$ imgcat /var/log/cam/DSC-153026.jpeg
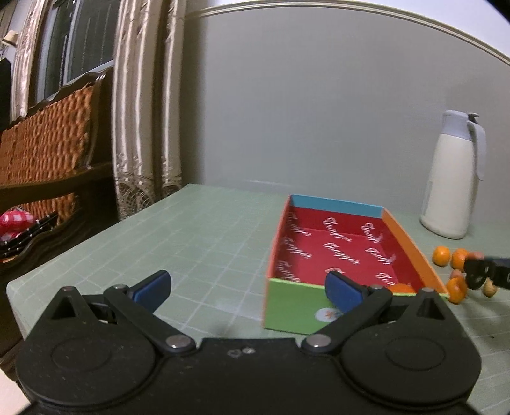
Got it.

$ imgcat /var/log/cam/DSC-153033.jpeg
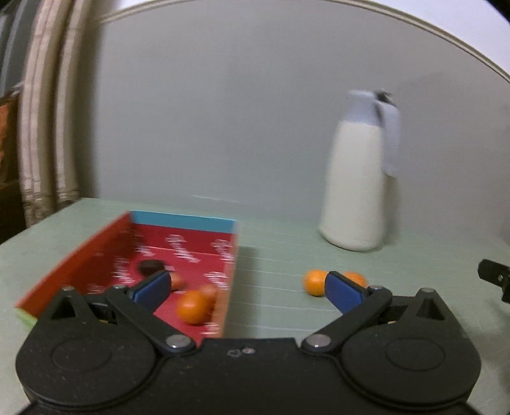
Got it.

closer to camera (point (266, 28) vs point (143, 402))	point (143, 402)
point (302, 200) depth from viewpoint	532mm
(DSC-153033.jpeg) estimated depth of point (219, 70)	456mm
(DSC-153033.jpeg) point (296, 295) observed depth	268mm
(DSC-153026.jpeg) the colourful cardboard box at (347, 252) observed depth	326mm
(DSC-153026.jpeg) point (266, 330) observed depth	195mm
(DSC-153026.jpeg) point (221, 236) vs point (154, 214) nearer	point (221, 236)
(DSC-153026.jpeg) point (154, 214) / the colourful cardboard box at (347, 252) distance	348mm
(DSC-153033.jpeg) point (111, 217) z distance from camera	436mm
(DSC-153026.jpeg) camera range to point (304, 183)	602mm
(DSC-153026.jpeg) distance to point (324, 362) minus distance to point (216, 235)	-317mm
